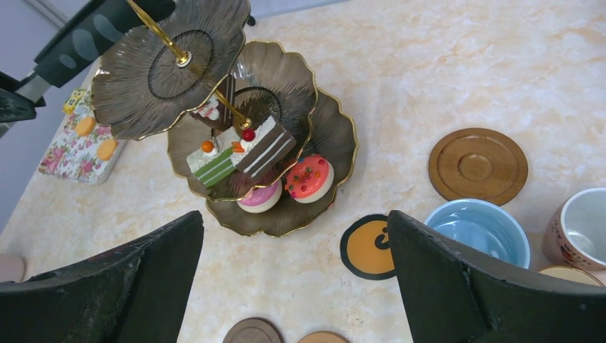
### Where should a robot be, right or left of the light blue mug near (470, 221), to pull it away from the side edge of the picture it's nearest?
left

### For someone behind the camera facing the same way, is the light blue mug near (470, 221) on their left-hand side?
no

